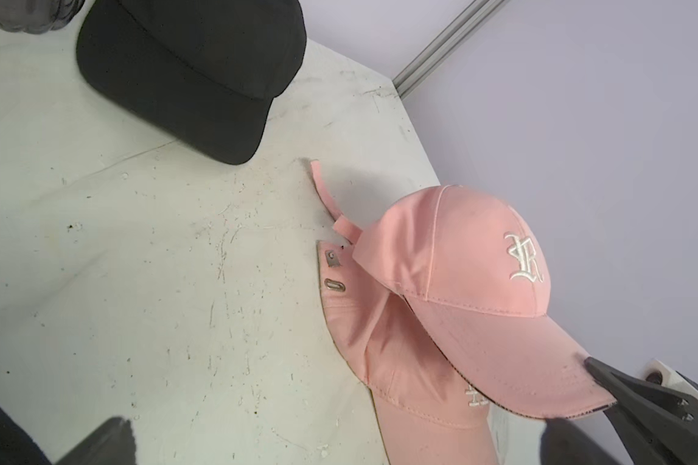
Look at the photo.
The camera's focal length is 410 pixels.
### To point the jaws dead-on at the black fabric seen at (x=190, y=45), how much should they move horizontally and vertically in the gripper's frame?
[1] 0.140 metres right, 0.044 metres up [2] 0.140 metres left, 0.044 metres down [3] 0.140 metres left, 0.044 metres up [4] 0.140 metres right, 0.044 metres down
3

### Which is closer to the gripper's jaws: the pink LA cap seen at (x=450, y=248), or the pink strap?
[1] the pink strap [2] the pink LA cap
2

### What is the forward (approach-axis) distance from the jaw tips to the black fabric seen at (x=190, y=45)?
[1] 0.336 metres [2] 0.711 metres [3] 0.159 metres
1

